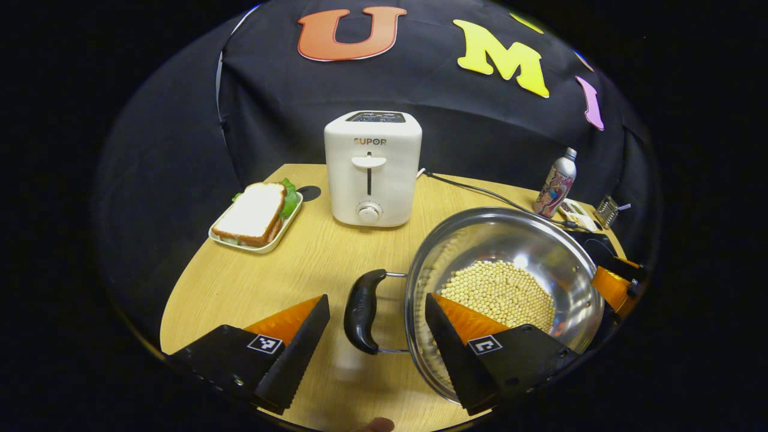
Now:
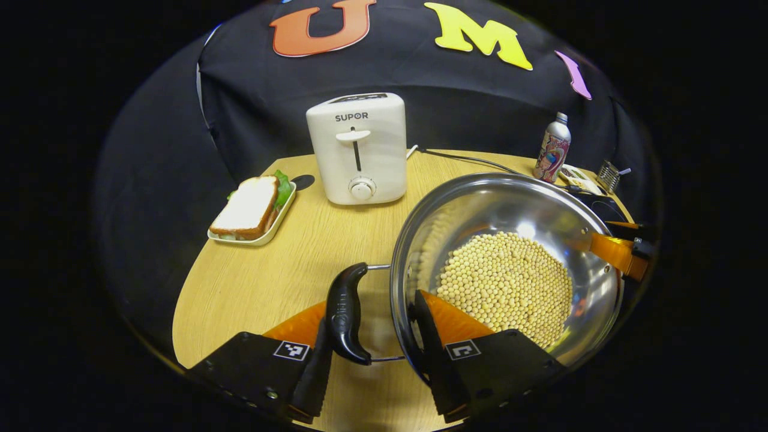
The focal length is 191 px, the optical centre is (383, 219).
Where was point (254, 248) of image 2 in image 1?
[256, 256]
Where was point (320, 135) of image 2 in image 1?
[335, 154]
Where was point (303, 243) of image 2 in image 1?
[305, 257]
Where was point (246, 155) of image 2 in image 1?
[254, 155]
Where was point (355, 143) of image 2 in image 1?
[369, 169]
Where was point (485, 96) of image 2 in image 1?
[497, 124]
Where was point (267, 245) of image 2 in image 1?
[269, 254]
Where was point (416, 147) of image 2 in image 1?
[423, 171]
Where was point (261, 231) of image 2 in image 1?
[265, 241]
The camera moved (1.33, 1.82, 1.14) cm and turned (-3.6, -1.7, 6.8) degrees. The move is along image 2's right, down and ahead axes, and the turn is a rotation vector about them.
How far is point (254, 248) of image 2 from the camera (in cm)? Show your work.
In image 1: (256, 256)
Lens distortion: too large to triangulate
Depth: about 21.6 cm
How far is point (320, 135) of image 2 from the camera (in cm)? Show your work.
In image 1: (335, 154)
Lens distortion: too large to triangulate
Depth: about 19.0 cm
